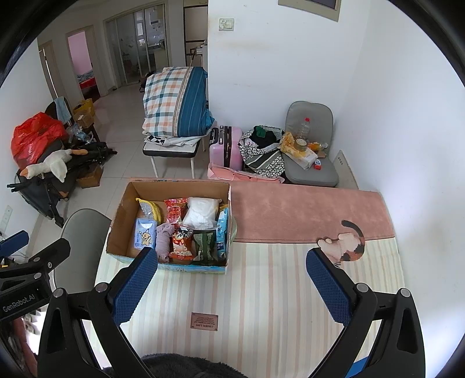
[request] Which is further into the scene, the pink suitcase or the box at pixel (91,180)?
[reply] the box
[request] What is the direct line distance between the box at pixel (91,180) and the pink suitcase at pixel (225,154)? Measure in cm. Round it.
[reply] Estimated: 147cm.
[request] I'm wondering whether the pink suitcase is less wide than 30cm. Reply YES or NO.
[reply] YES.
